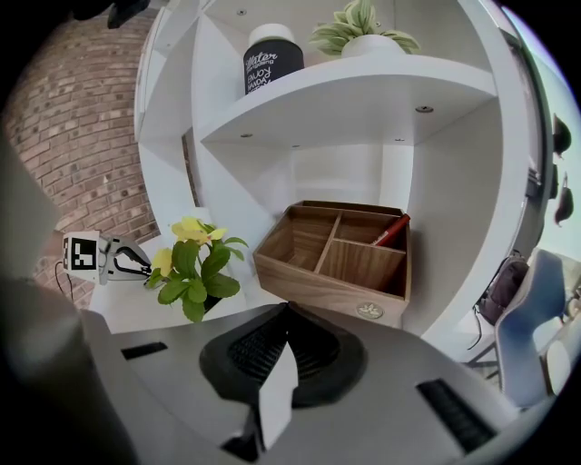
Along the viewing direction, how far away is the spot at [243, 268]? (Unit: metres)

approx. 0.22 metres

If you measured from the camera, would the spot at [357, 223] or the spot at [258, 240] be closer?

the spot at [357, 223]

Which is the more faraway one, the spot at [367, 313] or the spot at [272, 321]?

the spot at [367, 313]

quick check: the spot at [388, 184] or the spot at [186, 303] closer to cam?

the spot at [186, 303]

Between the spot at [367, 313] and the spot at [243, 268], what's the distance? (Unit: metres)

approx. 0.19 metres

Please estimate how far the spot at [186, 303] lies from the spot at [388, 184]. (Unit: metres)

approx. 0.44 metres

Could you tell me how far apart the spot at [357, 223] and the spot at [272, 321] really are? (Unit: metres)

approx. 0.17 metres

